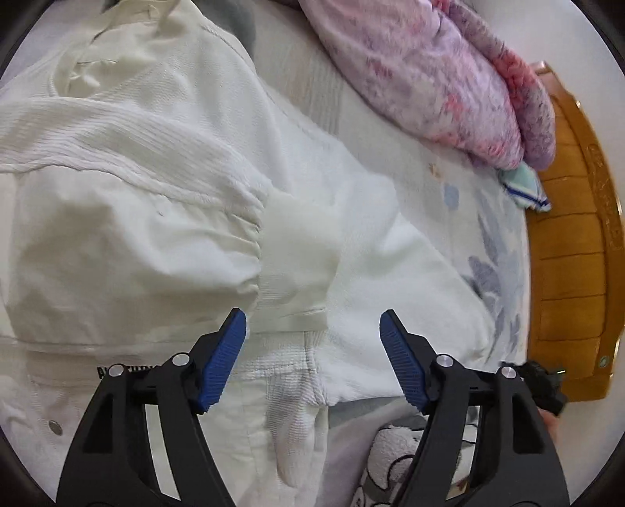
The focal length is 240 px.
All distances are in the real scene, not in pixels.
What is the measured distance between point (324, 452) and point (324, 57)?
0.447 meters

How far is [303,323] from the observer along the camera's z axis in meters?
0.171

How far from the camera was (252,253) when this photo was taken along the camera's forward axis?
0.146 m

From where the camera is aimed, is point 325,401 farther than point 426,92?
No

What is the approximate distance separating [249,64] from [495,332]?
667 millimetres

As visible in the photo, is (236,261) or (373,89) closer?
(236,261)

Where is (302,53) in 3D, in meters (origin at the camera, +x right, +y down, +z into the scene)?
(-0.013, -0.241, 0.218)

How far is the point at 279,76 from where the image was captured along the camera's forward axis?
0.199 meters

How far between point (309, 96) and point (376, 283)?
206mm

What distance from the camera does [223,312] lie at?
0.144 metres

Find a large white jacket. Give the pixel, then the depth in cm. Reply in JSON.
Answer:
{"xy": [129, 164], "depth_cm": 10.2}

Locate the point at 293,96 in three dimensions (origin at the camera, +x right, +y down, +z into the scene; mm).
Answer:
(-19, -156, 206)

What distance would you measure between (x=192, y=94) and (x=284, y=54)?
0.492 feet

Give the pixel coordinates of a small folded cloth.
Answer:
(525,187)

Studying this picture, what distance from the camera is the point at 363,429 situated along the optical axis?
191mm

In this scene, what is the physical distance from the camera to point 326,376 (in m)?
0.168

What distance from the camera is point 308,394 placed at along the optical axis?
0.512 feet

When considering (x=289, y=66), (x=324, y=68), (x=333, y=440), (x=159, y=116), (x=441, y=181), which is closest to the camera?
(x=159, y=116)

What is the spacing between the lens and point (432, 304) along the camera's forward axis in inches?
10.56
